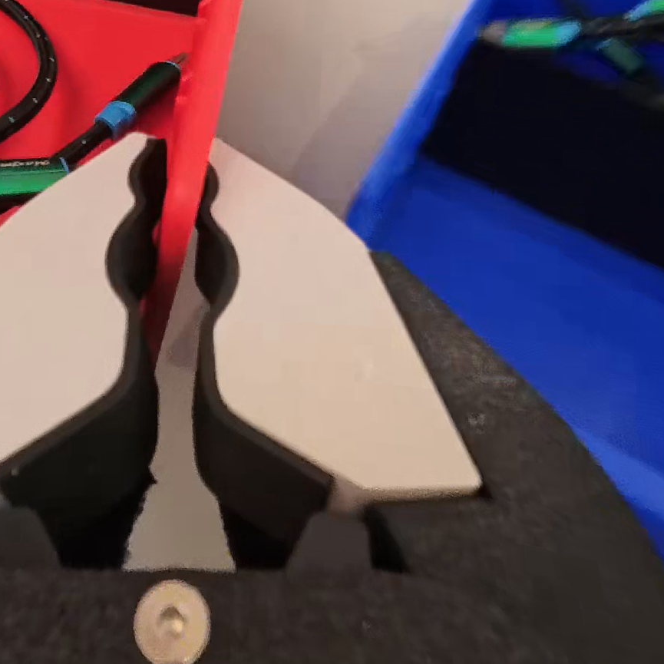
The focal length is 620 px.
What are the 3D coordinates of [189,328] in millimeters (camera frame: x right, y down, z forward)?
(-61, -3, 256)

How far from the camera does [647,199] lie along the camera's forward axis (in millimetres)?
312

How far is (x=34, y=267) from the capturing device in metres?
0.082

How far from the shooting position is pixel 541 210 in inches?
13.28

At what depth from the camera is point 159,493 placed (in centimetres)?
22.8

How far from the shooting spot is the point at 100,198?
0.096 metres

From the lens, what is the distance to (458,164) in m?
0.331

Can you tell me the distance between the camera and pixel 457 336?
0.089 metres

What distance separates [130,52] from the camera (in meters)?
0.207

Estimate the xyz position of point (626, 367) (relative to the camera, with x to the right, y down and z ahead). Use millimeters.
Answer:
(117, 8, 313)

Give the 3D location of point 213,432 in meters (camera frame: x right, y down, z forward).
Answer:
(-0.015, 0.011, 0.074)

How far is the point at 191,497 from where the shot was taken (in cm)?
23.1
